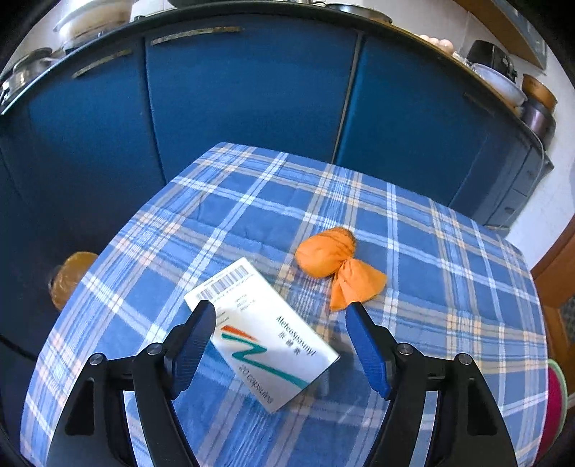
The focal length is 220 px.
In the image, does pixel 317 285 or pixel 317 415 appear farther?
pixel 317 285

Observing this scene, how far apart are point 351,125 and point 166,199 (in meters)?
0.37

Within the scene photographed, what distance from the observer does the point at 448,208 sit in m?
0.25

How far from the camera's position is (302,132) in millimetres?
398

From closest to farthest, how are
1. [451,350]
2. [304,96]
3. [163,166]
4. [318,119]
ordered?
[451,350] → [304,96] → [318,119] → [163,166]

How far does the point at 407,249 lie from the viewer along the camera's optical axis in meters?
0.20

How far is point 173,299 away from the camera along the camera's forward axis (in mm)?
145

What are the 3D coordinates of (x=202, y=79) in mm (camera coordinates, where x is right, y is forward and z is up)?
(-139, 288, 288)

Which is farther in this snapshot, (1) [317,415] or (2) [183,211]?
(2) [183,211]

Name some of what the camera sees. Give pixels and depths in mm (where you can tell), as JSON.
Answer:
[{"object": "knotted orange wrapper", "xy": [334, 259], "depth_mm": 152}, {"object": "blue checked tablecloth", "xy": [252, 201], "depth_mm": 220}, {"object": "white medicine box", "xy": [266, 334], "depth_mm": 118}, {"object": "amber jar", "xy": [70, 277]}]

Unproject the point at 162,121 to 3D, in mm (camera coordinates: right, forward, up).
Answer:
(-231, 333, 237)

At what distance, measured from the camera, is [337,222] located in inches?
8.25

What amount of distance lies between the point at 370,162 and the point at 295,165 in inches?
10.98

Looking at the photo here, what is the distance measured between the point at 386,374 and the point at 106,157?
22.02 inches

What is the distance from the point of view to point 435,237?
0.692ft

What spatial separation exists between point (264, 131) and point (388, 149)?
0.924ft

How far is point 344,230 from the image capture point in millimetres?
173

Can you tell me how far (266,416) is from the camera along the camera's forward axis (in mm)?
101
